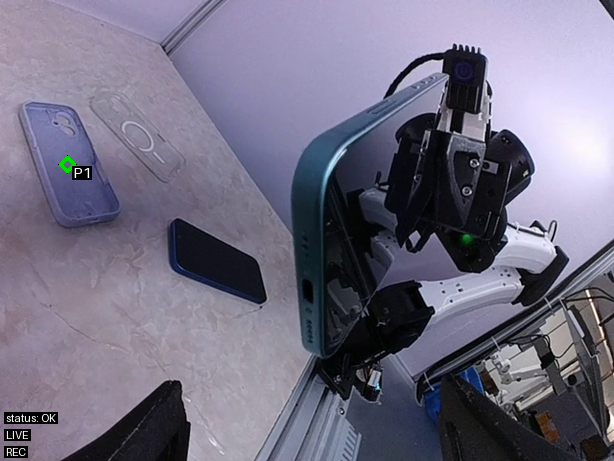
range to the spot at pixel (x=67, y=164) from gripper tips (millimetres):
314
